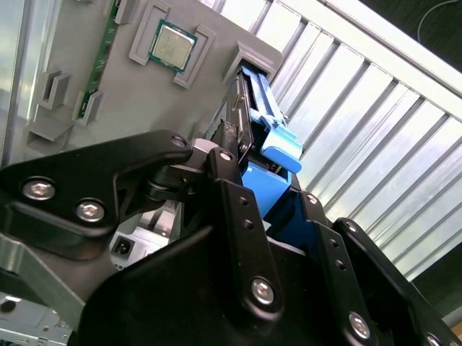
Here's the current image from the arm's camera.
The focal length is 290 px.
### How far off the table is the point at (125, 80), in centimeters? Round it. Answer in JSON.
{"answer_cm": 0}

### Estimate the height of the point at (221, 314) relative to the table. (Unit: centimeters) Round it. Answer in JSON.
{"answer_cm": 27}

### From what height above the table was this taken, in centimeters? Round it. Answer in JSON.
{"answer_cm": 31}

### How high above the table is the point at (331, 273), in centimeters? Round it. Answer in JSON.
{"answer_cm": 25}

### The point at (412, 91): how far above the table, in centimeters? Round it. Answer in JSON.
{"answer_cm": 0}

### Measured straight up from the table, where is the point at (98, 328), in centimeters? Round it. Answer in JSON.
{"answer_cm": 28}

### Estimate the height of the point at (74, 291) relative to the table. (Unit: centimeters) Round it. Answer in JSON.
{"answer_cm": 27}

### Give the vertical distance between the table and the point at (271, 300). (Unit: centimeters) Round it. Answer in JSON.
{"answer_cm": 27}

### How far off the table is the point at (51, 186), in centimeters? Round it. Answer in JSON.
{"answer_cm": 25}

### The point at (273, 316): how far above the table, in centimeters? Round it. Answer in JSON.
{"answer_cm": 27}

